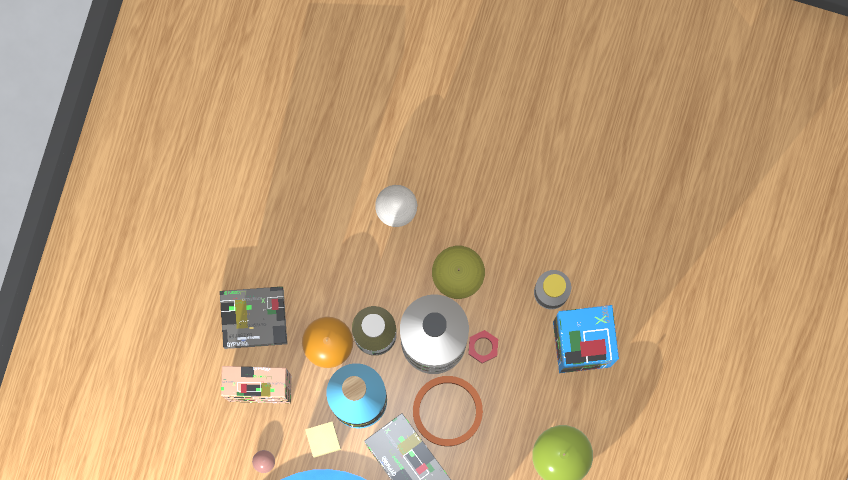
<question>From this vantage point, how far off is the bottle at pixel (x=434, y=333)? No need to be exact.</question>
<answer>3.8 meters</answer>
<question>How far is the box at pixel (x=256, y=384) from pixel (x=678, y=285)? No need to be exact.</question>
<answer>0.6 meters</answer>
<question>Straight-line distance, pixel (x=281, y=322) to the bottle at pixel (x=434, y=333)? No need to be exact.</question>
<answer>0.4 meters</answer>
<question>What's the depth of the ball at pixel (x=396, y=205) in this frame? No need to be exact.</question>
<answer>4.1 meters</answer>
